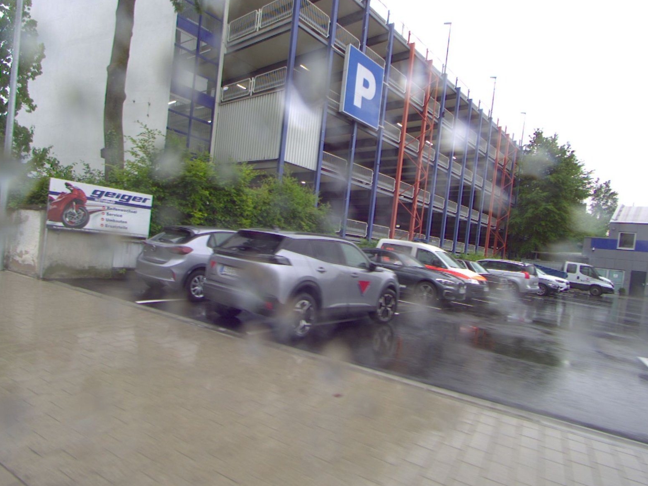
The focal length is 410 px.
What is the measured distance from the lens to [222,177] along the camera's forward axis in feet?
39.2

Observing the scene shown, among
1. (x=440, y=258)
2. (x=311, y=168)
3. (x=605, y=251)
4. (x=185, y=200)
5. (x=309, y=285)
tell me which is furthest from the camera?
(x=605, y=251)

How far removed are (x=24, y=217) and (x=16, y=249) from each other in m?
0.68

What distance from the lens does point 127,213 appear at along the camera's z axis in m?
9.33

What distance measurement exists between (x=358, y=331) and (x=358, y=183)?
677 inches

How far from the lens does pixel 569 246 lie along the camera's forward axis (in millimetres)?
47428

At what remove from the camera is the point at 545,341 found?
7983 millimetres

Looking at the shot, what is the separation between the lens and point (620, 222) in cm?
3822

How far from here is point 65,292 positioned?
23.7ft

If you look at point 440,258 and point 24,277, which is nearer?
point 24,277

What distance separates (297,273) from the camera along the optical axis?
18.9ft

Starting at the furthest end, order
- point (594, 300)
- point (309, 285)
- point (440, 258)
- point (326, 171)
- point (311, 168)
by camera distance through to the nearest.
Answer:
1. point (594, 300)
2. point (326, 171)
3. point (311, 168)
4. point (440, 258)
5. point (309, 285)

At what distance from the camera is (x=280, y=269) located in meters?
5.64

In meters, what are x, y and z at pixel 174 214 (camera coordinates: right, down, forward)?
(-4.17, -0.76, 11.23)

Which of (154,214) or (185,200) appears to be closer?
(154,214)

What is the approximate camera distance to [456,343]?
6902mm

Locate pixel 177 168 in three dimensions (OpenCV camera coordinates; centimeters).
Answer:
(-393, -190, 1080)

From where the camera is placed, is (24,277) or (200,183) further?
(200,183)

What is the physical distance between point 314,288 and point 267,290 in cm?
84

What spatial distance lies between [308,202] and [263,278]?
10065mm

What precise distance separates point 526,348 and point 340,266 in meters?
3.52

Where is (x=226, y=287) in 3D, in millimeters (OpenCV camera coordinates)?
(-1422, 626, 5900)

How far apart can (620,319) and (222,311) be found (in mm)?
41938
